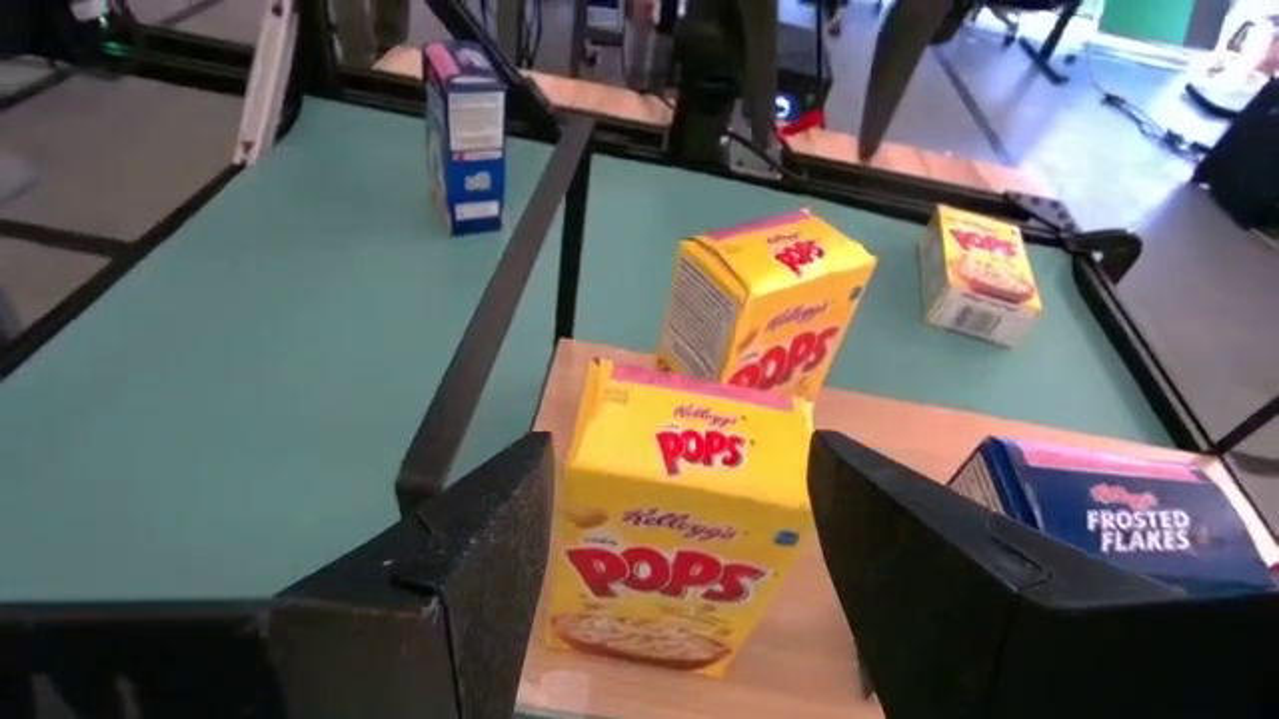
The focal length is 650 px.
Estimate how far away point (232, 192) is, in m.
0.500
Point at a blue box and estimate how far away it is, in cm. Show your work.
Pixel: (460, 76)
Edge pixels: (461, 42), (472, 233)
Size in the image = sqrt((472 - 461)**2 + (233 - 42)**2) = 191 px
Physical size ~ 13.5 cm
Distance from the camera = focal length * physical size / size in the image = 650 * 13.5 / 191 = 45.9 cm
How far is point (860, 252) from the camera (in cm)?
26.5
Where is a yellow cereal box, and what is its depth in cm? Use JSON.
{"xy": [682, 502], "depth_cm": 17.9}
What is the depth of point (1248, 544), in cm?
18.5
